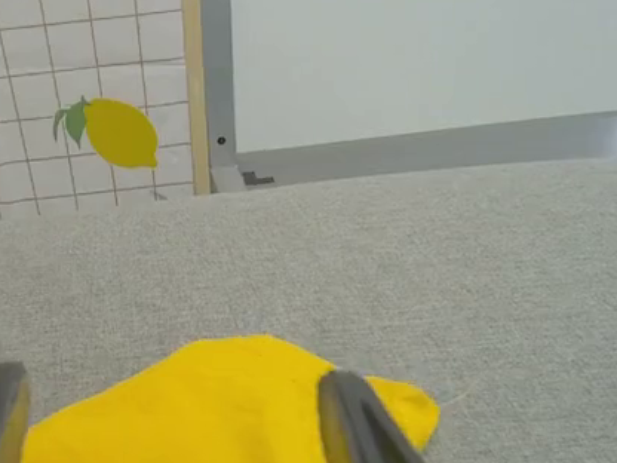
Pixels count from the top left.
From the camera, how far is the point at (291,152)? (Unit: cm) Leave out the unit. 112.0
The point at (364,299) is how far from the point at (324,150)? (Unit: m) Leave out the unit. 0.849
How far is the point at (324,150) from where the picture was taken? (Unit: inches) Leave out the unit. 44.5
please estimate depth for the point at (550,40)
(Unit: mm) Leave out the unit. 1131
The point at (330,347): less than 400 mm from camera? Yes.
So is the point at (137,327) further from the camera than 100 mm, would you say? Yes.
